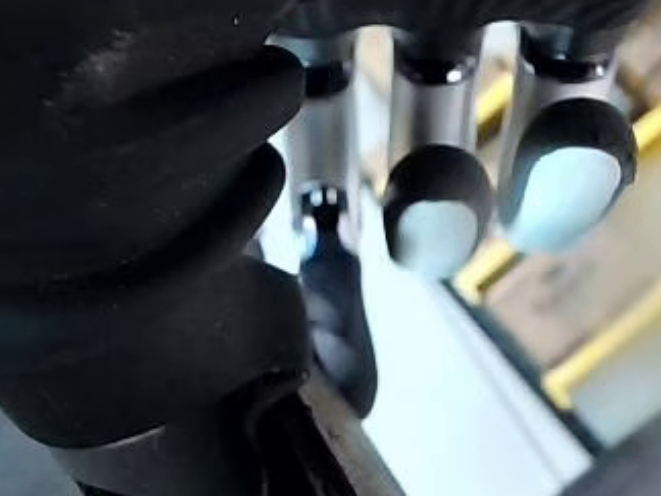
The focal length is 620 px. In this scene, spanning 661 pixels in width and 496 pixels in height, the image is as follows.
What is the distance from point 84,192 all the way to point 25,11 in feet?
0.062

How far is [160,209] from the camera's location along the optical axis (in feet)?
0.226

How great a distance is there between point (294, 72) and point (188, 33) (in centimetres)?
1.9

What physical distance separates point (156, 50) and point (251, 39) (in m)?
0.012

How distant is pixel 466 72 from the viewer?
13.9 cm

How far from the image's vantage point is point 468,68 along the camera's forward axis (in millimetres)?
138

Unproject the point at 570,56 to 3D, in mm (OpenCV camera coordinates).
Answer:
(47, -38, 123)

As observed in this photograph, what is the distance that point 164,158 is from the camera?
64mm

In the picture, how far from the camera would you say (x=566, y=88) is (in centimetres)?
12.7

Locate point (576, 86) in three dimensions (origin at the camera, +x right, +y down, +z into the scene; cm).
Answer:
(5.0, -3.3, 12.7)

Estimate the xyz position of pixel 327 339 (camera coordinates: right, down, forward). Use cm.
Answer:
(-0.1, 1.9, 13.0)

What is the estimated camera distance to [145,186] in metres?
0.065

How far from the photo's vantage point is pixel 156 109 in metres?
0.061

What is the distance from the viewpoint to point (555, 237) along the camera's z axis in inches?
5.58

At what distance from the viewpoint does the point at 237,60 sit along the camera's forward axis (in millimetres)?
67
